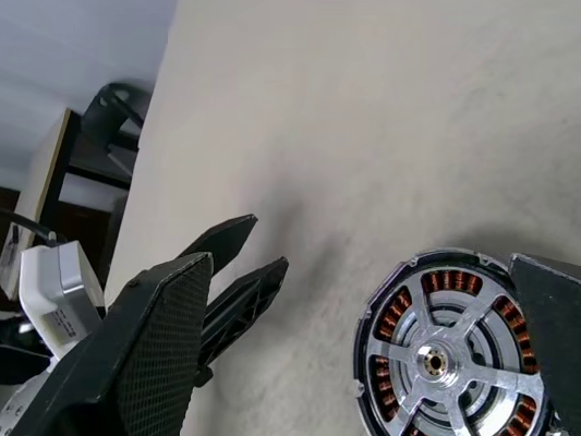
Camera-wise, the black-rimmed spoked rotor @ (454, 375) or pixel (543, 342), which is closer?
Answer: pixel (543, 342)
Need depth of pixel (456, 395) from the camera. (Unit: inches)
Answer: 5.6
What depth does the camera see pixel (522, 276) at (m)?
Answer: 0.096
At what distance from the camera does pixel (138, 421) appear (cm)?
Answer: 6.4
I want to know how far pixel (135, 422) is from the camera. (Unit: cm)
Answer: 6.3
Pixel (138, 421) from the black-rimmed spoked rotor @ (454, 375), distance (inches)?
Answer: 4.5
